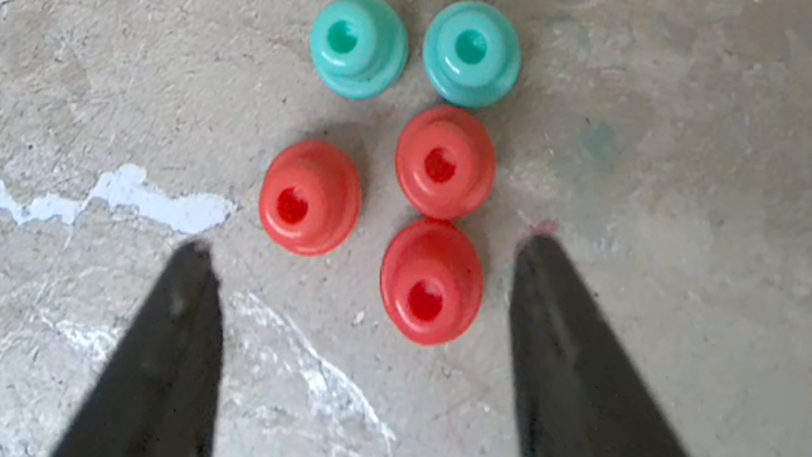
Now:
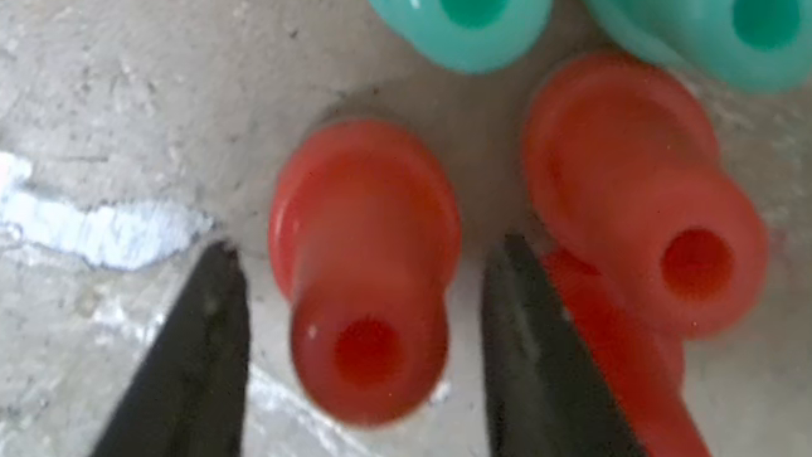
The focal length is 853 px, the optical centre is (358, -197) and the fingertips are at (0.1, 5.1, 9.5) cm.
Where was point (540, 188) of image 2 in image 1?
[402, 174]
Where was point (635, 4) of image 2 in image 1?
[455, 81]
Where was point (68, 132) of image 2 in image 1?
[166, 153]
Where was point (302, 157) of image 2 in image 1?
[281, 168]
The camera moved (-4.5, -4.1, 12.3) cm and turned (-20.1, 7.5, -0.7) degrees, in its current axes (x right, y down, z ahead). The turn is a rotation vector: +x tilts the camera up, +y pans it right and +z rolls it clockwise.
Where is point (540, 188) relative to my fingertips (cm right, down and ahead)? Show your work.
Match in image 1: (402, 174)
Lens distortion: small
With the camera's turn undone = (402, 174) rotated by (20.1, -7.5, 0.7) degrees = (288, -146)
Parallax in y = -146 - 188 = -334 px
Pixels from centre = -146 - (-197) = 51 px
Depth = (focal length · move down - pixels from centre · move ahead) / parallax = (853 · (-4.1) - 51 · 12.3) / (-334) = (-3497.3 - 627.3) / (-334) = -4124.6 / (-334) = 12.3 cm
Right of the camera ≈ 2.7 cm
Down from the camera ≈ 5.2 cm
From the fingertips = (right, down, depth) - fingertips = (2.7, 5.2, 12.3) - (0.1, 5.1, 9.5) = (2.6, 0.1, 2.8) cm
Is that point where the fingertips would close? no
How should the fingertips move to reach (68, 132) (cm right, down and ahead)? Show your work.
Match in image 1: (166, 153)
Lens distortion: small
With the camera's turn undone = (166, 153) rotated by (20.1, -7.5, 0.7) degrees = (61, -161)
Parallax in y = -161 - 132 = -293 px
Pixels from centre = -161 - (-197) = 36 px
Depth = (focal length · move down - pixels from centre · move ahead) / parallax = (853 · (-4.1) - 36 · 12.3) / (-293) = (-3497.3 - 442.8) / (-293) = -3940.1 / (-293) = 13.4 cm
Right of the camera ≈ -4.6 cm
Down from the camera ≈ 4.8 cm
From the fingertips = (right, down, depth) - fingertips = (-4.6, 4.8, 13.4) - (0.1, 5.1, 9.5) = (-4.7, -0.3, 3.9) cm
Is that point where the fingertips would close? no
